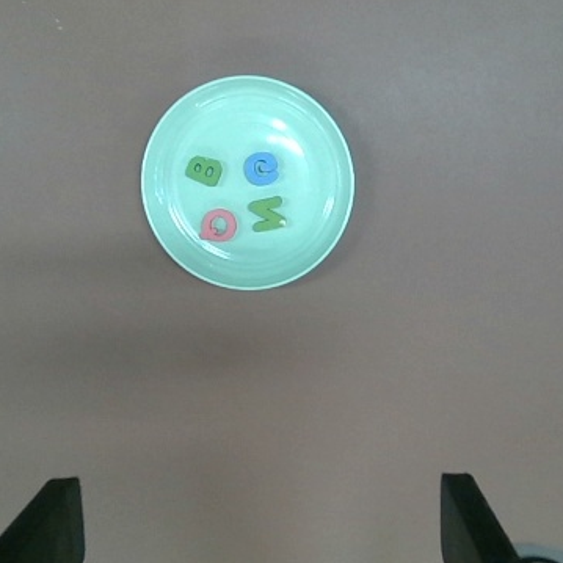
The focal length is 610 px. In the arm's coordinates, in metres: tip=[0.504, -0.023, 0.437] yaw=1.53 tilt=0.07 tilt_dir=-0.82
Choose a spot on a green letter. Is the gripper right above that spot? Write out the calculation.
Green letter: pixel (261, 207)
Where the gripper would land: (306, 254)
Gap right in the picture: about -0.044 m
Gap up in the picture: about 0.044 m
Picture right, in the arm's axes = (cos(yaw), sin(yaw)) = (cos(1.53), sin(1.53)) = (0.041, 0.999)
Picture up, in the arm's axes = (-sin(yaw), cos(yaw)) = (-0.999, 0.041)
Move = gap right * picture right + gap up * picture up = -0.044 * (0.041, 0.999) + 0.044 * (-0.999, 0.041) = (-0.046, -0.042) m
Target = tip + move = (0.504, -0.023) + (-0.046, -0.042) = (0.458, -0.065) m
Distance to move = sqrt((-0.046)^2 + (-0.042)^2) = 0.062 m
Lined up (within 0.02 m)? 0.062 >= 0.02, so no
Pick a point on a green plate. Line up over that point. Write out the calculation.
Green plate: pixel (246, 171)
Where the gripper would land: (306, 254)
Gap right in the picture: about -0.056 m
Gap up in the picture: about 0.079 m
Picture right, in the arm's axes = (cos(yaw), sin(yaw)) = (cos(1.53), sin(1.53)) = (0.041, 0.999)
Picture up, in the arm's axes = (-sin(yaw), cos(yaw)) = (-0.999, 0.041)
Move = gap right * picture right + gap up * picture up = -0.056 * (0.041, 0.999) + 0.079 * (-0.999, 0.041) = (-0.081, -0.053) m
Target = tip + move = (0.504, -0.023) + (-0.081, -0.053) = (0.423, -0.076) m
Distance to move = sqrt((-0.081)^2 + (-0.053)^2) = 0.097 m
Lined up before the move (within 0.02 m)? 0.097 >= 0.02, so no
